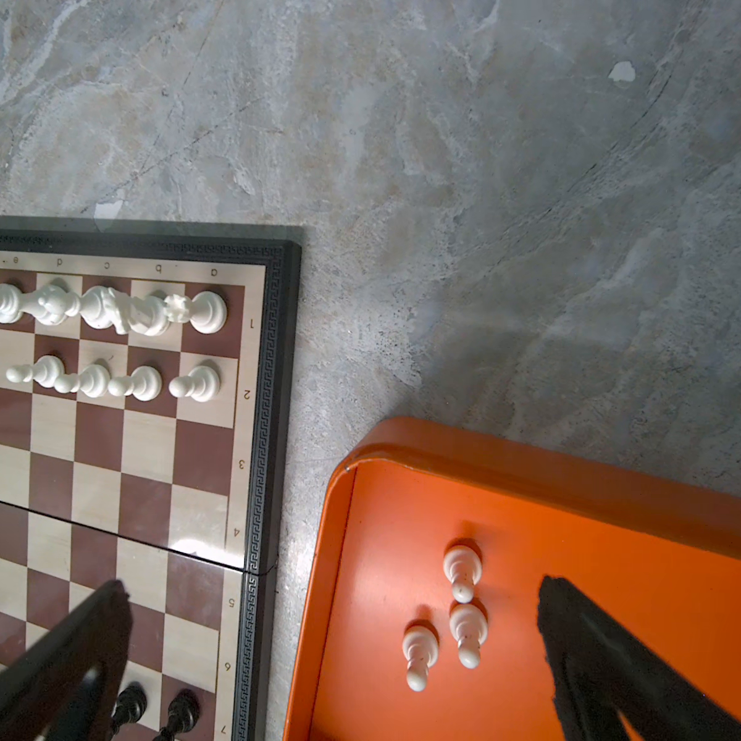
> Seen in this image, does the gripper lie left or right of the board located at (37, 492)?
right
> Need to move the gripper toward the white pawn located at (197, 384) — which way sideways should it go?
left
